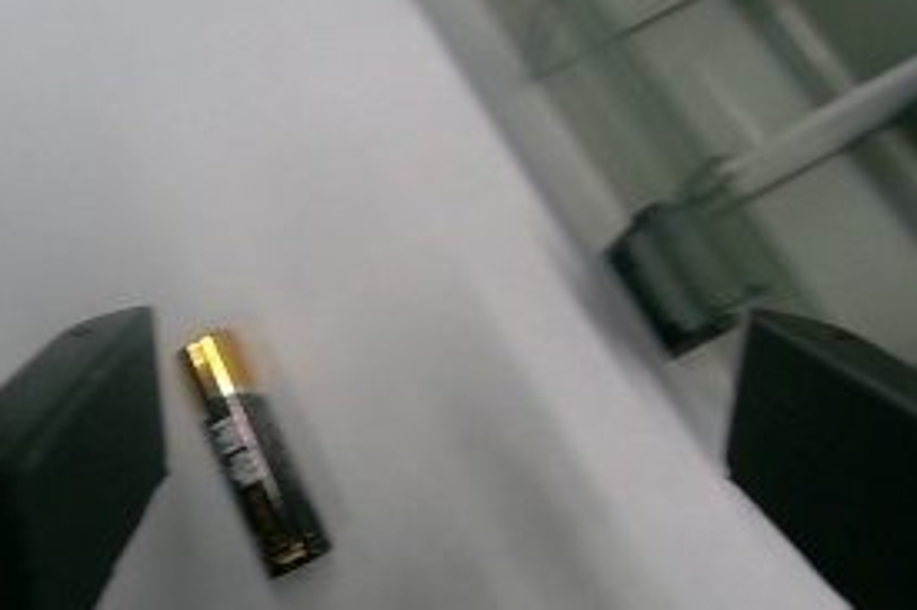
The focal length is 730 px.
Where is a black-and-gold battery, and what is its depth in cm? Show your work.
Pixel: (265, 485)
Endpoints: (200, 336), (301, 565)
Size in pixels = √((301 − 200)² + (565 − 336)²) = 250 px
True size ≈ 5.0 cm
Depth = focal length × true size ÷ size in pixels = 730 × 5.0 ÷ 250 = 14.6 cm
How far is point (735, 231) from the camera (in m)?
0.119
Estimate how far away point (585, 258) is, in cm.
16.0
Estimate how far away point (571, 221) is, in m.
0.162
